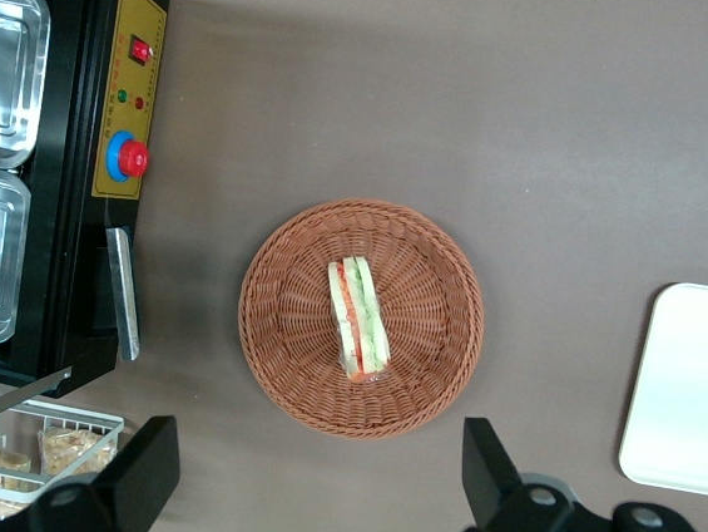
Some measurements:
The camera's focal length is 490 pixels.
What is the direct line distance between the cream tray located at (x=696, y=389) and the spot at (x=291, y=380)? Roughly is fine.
Approximately 506 mm.
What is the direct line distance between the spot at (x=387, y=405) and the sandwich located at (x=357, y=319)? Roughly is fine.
Approximately 143 mm.
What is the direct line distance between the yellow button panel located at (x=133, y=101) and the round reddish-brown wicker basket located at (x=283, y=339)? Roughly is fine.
Approximately 338 mm.
